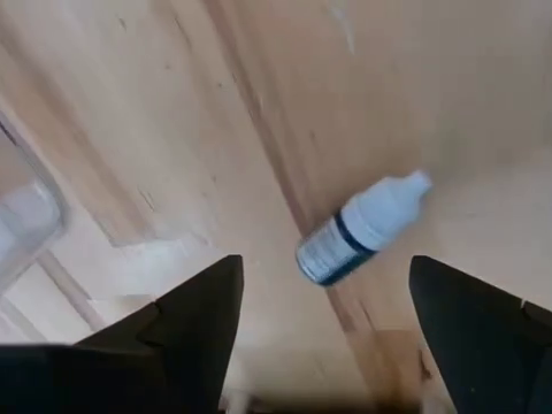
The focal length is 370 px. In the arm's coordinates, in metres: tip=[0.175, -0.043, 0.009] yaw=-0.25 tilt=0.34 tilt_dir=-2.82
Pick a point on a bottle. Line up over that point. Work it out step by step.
Bottle: pixel (380, 211)
Spot straight below the gripper: (343, 233)
Offset right in the image ~ 0.011 m
Offset up in the image ~ 0.011 m
Image right, in the arm's axes = (cos(yaw), sin(yaw)) = (cos(-0.25), sin(-0.25)) = (0.969, -0.247)
Image up, in the arm's axes = (-sin(yaw), cos(yaw)) = (0.247, 0.969)
Move = offset right * image right + offset up * image up = 0.011 * (0.969, -0.247) + 0.011 * (0.247, 0.969) = (0.013, 0.008) m
Goal = tip + move = (0.175, -0.043) + (0.013, 0.008) = (0.188, -0.035) m
Length of the move = sqrt(0.013**2 + 0.008**2) = 0.015 m
Lined up before moving (within 0.02 m)? 0.015 < 0.02, so yes
